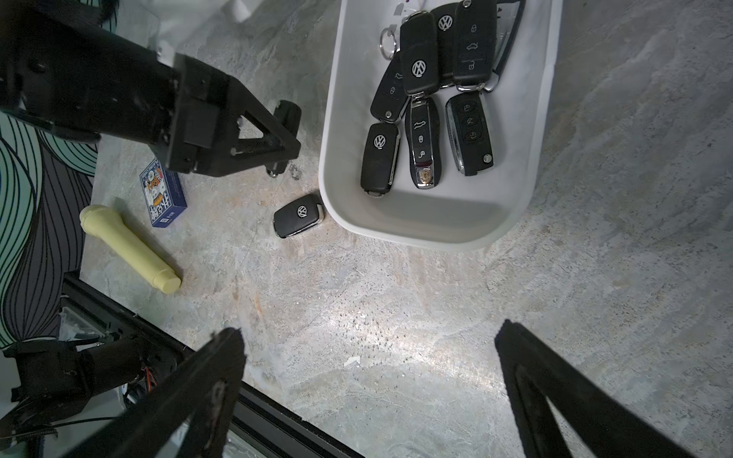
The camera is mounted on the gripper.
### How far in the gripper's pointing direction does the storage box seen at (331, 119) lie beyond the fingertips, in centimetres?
around 18.6 centimetres

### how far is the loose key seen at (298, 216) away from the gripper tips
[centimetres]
around 23.1 centimetres

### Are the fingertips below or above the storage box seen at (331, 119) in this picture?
below

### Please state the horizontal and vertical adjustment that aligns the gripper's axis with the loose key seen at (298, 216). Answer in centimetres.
8.6 centimetres left, 3.6 centimetres down

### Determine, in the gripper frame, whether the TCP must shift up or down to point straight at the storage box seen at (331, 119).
up

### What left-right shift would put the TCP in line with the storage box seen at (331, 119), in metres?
0.037 metres left

